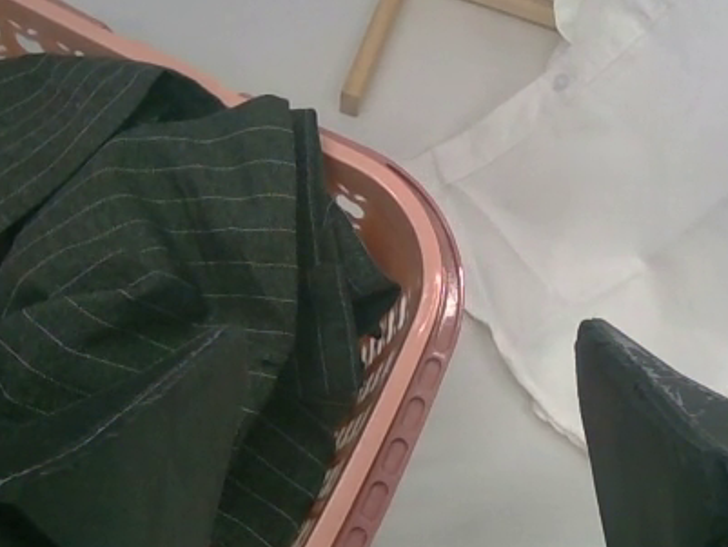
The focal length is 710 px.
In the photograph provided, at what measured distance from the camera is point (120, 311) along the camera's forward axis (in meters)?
0.23

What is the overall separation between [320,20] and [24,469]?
1.556 feet

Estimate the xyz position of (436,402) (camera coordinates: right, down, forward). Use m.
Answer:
(0.043, 0.074, 0.415)

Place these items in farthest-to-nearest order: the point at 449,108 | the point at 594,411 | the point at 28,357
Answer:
1. the point at 449,108
2. the point at 28,357
3. the point at 594,411

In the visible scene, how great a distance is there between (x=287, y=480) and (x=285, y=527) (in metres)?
0.02

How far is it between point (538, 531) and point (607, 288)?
15.5cm

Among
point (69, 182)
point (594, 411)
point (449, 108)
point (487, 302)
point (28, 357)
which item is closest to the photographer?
point (594, 411)

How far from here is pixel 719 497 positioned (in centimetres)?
7.3

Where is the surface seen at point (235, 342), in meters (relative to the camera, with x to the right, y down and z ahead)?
(-0.025, 0.014, 0.147)

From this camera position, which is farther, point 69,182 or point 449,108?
point 449,108

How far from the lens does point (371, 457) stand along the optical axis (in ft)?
0.76

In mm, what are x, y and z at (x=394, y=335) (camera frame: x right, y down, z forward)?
(12, 23, 265)

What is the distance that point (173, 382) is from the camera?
0.374 ft

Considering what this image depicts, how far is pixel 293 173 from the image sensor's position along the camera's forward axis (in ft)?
0.79

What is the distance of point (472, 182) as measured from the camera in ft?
1.54

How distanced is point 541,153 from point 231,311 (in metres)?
0.30

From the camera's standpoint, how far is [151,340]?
239mm

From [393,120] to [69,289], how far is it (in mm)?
291

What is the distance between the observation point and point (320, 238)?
0.849ft

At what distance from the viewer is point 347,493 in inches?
8.97

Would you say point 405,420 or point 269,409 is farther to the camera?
point 269,409

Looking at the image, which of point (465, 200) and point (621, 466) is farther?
point (465, 200)

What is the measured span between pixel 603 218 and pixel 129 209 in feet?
1.03
